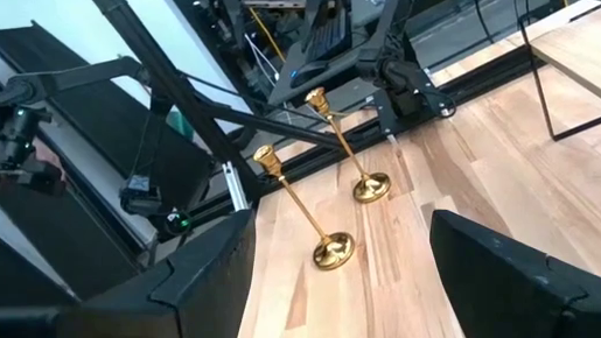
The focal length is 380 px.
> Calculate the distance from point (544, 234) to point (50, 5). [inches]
138.0 in.
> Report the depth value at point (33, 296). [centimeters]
215.4 cm.
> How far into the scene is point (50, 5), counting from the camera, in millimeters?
2846 mm.
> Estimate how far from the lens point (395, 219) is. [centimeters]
54.2 cm.
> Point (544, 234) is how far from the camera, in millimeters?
396 mm.
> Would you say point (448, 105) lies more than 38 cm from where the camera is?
Yes.
